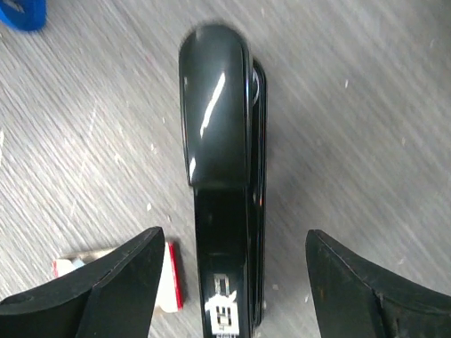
(1) What's the sideways correction so the jaws line up with the black stapler at (222, 81)?
Solution: 0.4 cm left
(2) Range to the black stapler at (222, 81)?
Solution: 12.8 cm
